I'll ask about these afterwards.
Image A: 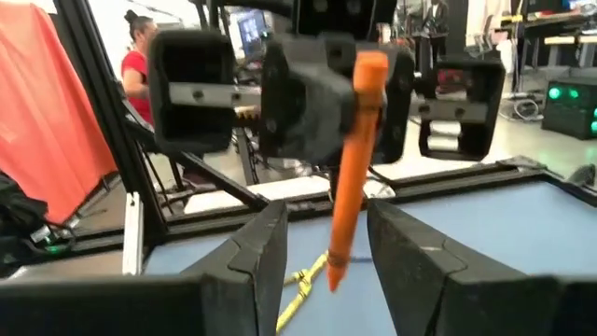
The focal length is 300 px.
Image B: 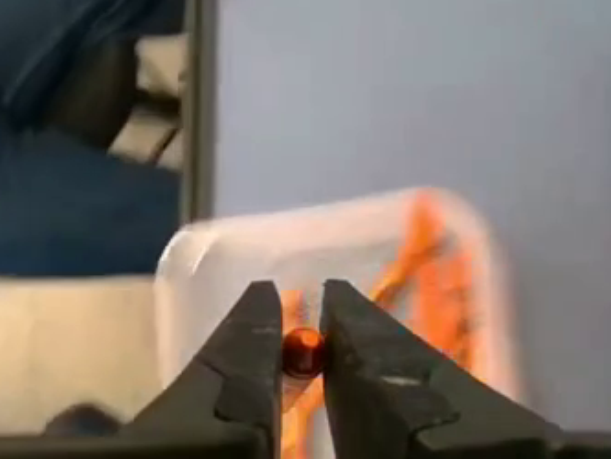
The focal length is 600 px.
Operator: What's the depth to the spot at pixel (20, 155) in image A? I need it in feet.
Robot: 7.3 feet
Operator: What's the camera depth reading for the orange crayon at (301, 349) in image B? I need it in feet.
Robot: 0.3 feet
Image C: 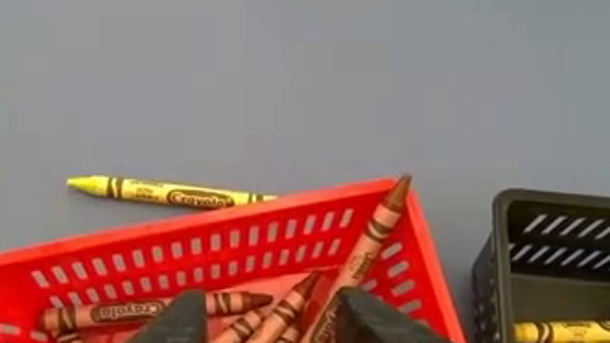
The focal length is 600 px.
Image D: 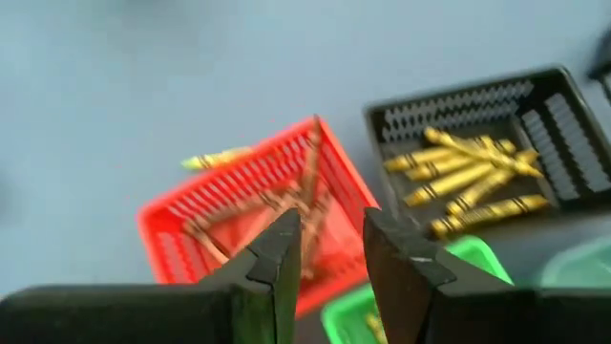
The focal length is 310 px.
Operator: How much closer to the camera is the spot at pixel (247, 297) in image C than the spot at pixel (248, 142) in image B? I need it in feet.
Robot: 0.2 feet
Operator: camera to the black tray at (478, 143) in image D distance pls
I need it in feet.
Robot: 0.9 feet
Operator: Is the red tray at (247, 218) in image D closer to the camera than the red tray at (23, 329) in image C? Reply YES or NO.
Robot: NO
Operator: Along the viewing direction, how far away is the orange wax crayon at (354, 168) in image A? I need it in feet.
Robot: 0.3 feet
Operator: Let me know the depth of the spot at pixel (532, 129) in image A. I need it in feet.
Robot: 10.0 feet
